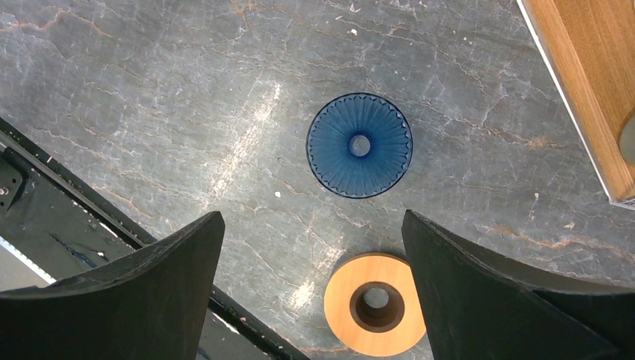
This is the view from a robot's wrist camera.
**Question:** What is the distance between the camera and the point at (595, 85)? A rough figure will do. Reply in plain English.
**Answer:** The camera sees the point at (595, 85) at a depth of 31 cm.

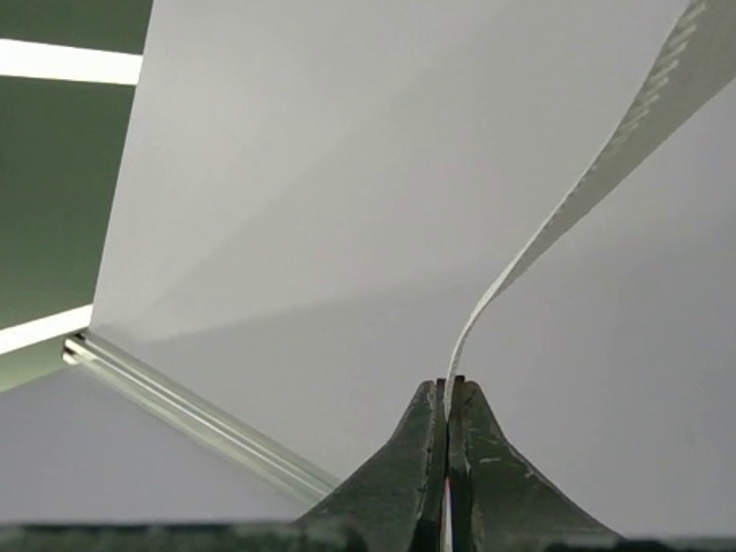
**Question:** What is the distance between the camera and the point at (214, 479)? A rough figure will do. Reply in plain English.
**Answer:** The camera sees the point at (214, 479) at a depth of 75 cm.

